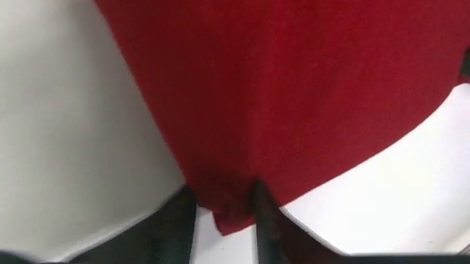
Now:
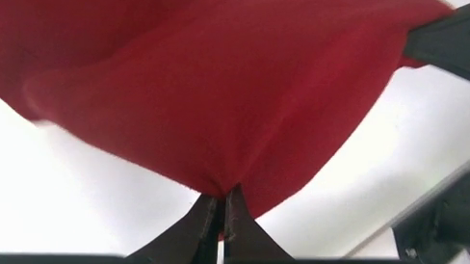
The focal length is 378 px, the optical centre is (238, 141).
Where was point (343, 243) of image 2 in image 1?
[462, 241]
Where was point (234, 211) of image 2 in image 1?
on the gripper
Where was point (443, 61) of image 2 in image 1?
moved
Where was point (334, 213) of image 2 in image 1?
[469, 208]
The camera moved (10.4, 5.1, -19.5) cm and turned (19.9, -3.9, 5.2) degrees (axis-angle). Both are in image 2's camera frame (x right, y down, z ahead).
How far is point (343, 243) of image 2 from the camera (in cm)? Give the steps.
Same point in image 1: (462, 241)
Lens distortion: small
With the camera's turn undone = (462, 241) rotated by (-19.9, 3.9, -5.2) degrees = (558, 384)
Shift in x = 558 - 343 = 215 px
Pixels from centre = 558 - 238 = 320 px
Depth = (focal length * move right - pixels from centre * move ahead) / shift = (378 * 10.4 - 320 * (-19.5)) / 215 = (3931.2 - (-6240)) / 215 = 10171.2 / 215 = 47.3 cm
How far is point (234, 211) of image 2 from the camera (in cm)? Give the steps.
Same point in image 1: it moves with the camera, so can't triangulate
Estimated depth ≈ 10.6 cm
